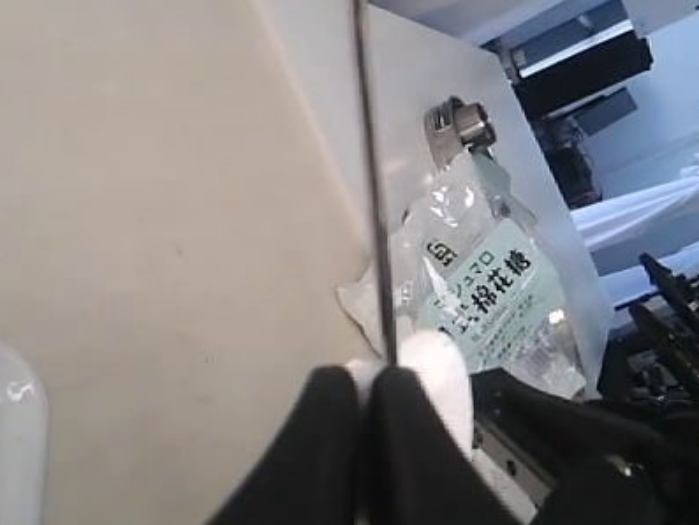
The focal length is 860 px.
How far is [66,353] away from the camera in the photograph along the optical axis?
0.46m

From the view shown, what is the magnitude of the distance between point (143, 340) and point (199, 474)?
8.5cm

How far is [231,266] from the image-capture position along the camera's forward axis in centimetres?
64.6

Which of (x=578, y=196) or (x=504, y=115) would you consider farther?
(x=578, y=196)

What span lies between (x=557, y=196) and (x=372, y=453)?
2.15 m

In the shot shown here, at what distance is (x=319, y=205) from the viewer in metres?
0.83

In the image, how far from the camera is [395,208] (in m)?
1.00

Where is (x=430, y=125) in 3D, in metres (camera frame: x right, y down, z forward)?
(0.121, -0.204, 1.279)

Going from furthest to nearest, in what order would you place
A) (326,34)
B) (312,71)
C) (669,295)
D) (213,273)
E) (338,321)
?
(669,295), (326,34), (312,71), (338,321), (213,273)

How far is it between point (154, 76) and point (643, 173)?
531.4cm

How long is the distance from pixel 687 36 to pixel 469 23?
12.537 ft

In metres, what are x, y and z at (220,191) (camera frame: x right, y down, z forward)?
(-0.101, -0.056, 0.680)

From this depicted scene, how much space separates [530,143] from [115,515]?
6.014ft

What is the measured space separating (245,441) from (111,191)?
0.18 meters

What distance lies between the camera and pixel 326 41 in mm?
1039

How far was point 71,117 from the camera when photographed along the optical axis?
55.0cm

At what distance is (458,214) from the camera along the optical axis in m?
0.86

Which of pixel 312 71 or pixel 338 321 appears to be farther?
pixel 312 71

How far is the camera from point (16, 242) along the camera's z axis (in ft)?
1.53

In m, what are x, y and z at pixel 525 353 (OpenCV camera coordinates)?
(0.183, 0.094, 0.911)

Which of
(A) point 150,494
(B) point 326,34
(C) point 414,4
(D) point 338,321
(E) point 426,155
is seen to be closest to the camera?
(A) point 150,494

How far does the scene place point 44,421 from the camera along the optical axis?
1.380 feet

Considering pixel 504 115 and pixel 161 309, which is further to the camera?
pixel 504 115
